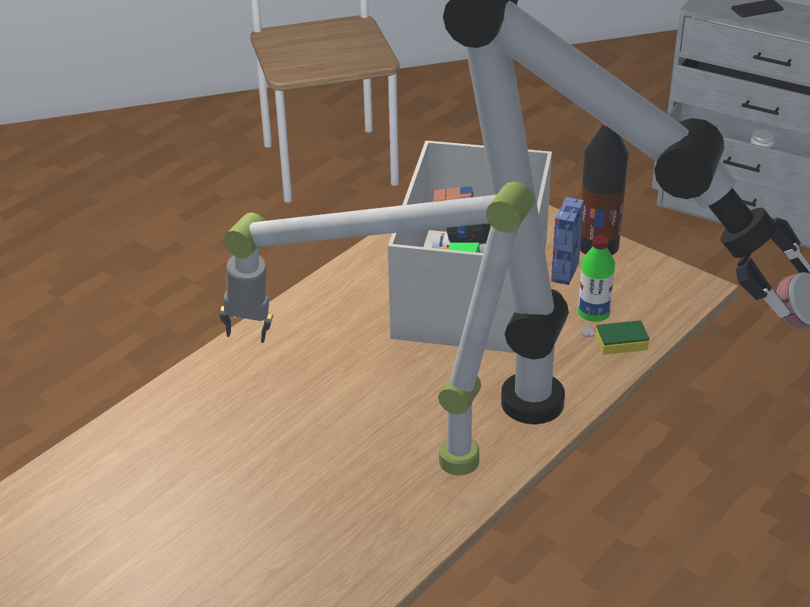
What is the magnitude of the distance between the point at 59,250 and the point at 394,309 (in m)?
2.16

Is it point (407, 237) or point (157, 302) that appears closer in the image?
point (407, 237)

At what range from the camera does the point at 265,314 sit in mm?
2302

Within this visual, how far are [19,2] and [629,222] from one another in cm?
229.7

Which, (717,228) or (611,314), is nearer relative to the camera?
(611,314)

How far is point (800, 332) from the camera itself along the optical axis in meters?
4.00

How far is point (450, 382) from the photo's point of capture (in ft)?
7.21

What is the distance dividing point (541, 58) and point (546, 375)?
618 mm

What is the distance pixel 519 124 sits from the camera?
2084 millimetres

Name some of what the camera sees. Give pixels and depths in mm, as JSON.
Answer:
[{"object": "sponge", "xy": [622, 337], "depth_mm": 2530}, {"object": "box", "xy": [567, 240], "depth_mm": 2648}]

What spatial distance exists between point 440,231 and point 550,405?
62.1 centimetres

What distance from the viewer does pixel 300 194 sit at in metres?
4.63

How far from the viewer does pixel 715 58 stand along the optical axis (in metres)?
4.12

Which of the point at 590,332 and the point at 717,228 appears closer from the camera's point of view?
the point at 590,332

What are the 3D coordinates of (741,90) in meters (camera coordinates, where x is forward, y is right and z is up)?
(4.083, 1.027, 0.650)

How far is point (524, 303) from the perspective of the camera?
7.405 feet

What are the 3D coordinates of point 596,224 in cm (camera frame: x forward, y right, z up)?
(273.8, 39.1, 16.3)

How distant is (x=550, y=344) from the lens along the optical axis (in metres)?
2.27
